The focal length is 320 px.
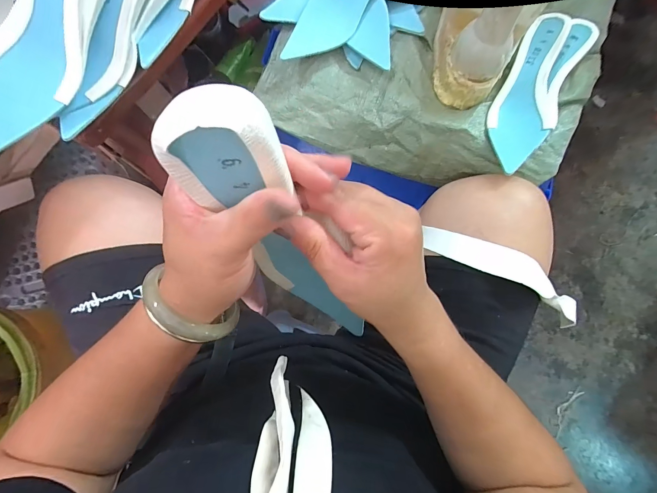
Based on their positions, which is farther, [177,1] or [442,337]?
[177,1]

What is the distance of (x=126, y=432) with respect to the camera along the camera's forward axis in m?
0.236

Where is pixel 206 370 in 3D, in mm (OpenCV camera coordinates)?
(-137, 139, 355)

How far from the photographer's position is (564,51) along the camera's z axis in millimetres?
483

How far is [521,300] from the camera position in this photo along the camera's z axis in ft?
1.243

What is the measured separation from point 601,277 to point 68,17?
1.195 meters

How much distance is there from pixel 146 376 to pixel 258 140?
0.195m

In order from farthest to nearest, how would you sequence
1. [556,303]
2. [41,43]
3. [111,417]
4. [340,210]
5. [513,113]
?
1. [513,113]
2. [556,303]
3. [41,43]
4. [111,417]
5. [340,210]

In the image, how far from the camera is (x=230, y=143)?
144 millimetres

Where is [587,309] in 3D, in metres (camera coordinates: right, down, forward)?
(0.685, 0.169, 0.867)

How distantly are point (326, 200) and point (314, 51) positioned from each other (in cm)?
37.3

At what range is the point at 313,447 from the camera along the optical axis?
18.7 centimetres

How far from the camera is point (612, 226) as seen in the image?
36.10 inches

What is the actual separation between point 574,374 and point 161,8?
113.7 cm

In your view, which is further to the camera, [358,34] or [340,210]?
[358,34]

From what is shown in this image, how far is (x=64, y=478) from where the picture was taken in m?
0.214

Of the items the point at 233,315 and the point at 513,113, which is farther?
the point at 513,113

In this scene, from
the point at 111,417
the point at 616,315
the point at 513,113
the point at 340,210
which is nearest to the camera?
the point at 340,210

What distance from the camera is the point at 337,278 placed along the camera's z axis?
197 mm

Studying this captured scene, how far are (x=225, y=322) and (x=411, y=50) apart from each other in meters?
0.463

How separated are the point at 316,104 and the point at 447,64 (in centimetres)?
18.7

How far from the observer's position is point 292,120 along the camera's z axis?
19.63 inches

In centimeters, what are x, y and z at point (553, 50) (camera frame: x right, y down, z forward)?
(31.0, -27.0, 46.1)
